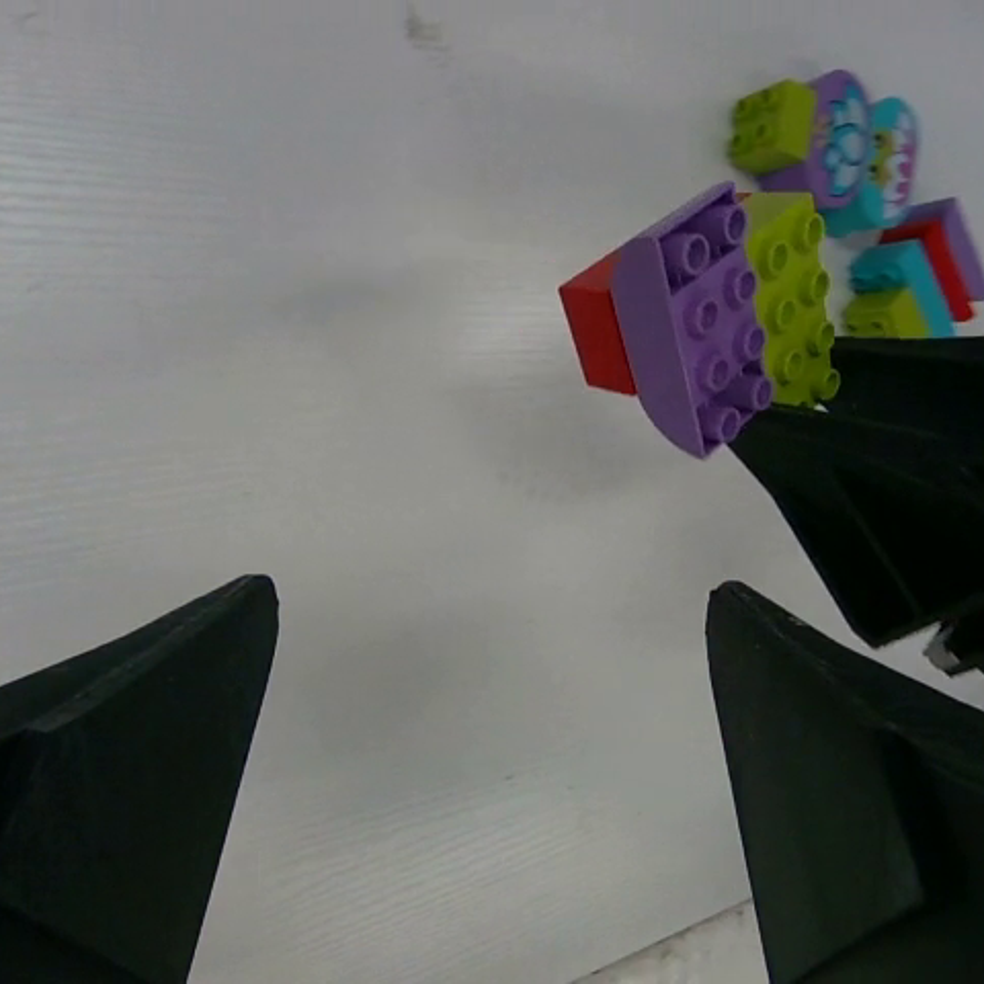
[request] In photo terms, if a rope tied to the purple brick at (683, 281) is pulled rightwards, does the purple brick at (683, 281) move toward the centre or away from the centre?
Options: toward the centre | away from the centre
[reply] away from the centre
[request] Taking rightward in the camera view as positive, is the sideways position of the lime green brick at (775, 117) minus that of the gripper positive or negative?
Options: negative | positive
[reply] positive
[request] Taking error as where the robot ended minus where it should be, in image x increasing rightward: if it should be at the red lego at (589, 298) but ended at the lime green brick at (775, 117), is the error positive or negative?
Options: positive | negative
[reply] positive
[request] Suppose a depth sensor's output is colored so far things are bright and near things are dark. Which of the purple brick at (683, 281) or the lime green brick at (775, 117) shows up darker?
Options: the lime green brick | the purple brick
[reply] the purple brick
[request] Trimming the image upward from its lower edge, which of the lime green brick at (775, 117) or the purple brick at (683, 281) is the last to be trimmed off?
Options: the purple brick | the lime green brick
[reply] the lime green brick
